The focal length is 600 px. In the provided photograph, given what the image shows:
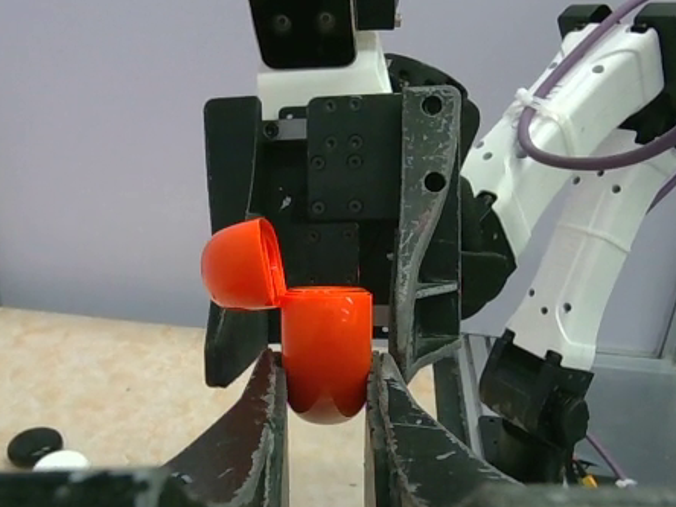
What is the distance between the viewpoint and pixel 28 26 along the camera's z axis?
0.785m

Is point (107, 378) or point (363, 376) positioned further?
point (107, 378)

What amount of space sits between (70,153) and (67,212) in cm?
8.8

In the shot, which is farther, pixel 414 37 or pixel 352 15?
pixel 414 37

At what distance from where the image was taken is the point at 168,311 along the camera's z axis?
89.2 cm

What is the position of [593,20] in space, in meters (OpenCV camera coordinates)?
(0.184, -0.168, 0.440)

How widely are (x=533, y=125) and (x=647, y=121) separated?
11.4cm

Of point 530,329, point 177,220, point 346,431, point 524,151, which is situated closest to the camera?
point 524,151

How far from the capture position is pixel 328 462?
1.901 ft

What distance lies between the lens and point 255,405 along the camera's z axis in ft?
0.345

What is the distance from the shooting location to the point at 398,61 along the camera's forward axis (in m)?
0.316

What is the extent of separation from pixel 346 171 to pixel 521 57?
574 millimetres

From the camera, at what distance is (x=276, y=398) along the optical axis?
11.0cm

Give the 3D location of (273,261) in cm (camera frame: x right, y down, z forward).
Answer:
(-1.4, 0.2, 13.3)

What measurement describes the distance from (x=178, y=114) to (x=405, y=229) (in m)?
0.666

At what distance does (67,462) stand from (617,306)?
2.295 feet

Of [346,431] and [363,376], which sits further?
[346,431]

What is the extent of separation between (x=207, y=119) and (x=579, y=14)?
1.093ft

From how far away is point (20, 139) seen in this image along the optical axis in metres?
0.835

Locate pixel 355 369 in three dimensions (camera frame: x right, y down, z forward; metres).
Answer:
(0.004, 0.024, 0.124)

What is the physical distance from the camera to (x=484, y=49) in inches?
28.86

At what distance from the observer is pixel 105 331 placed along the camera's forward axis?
811mm

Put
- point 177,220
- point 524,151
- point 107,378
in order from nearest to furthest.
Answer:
point 524,151, point 107,378, point 177,220
